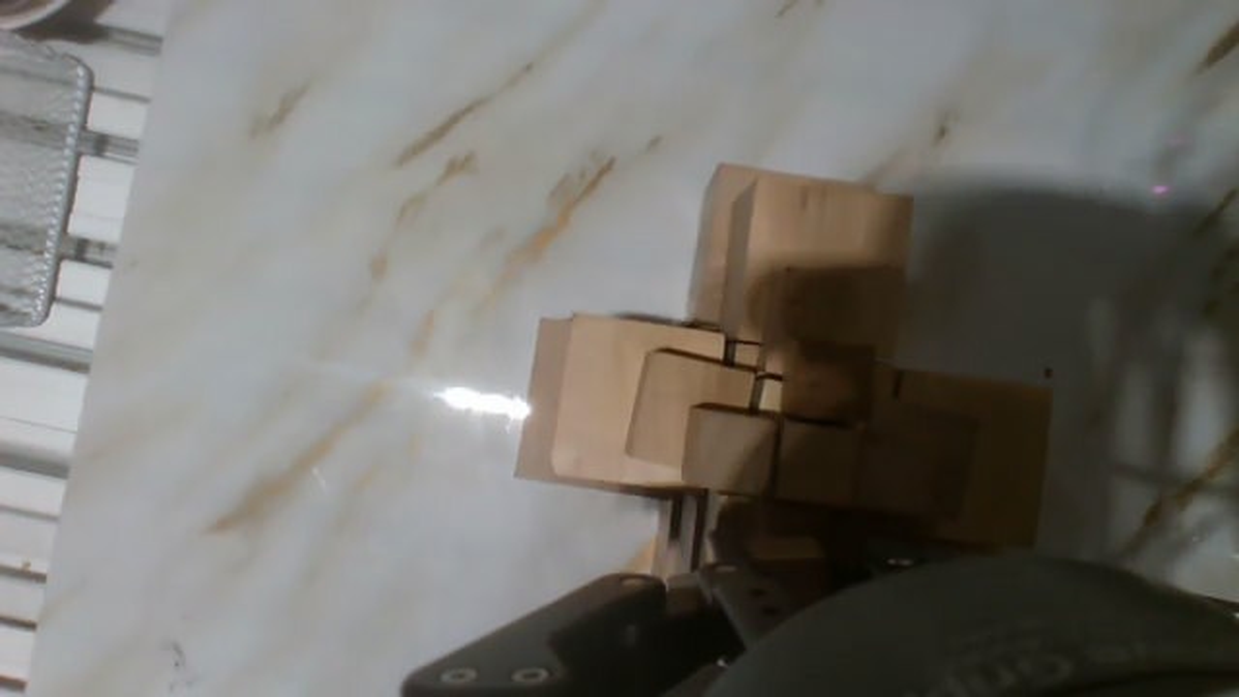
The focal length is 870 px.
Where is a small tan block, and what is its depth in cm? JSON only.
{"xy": [728, 454], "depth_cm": 21.8}
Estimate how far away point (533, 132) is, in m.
0.375
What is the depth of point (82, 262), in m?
0.370
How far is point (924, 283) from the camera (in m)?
0.379
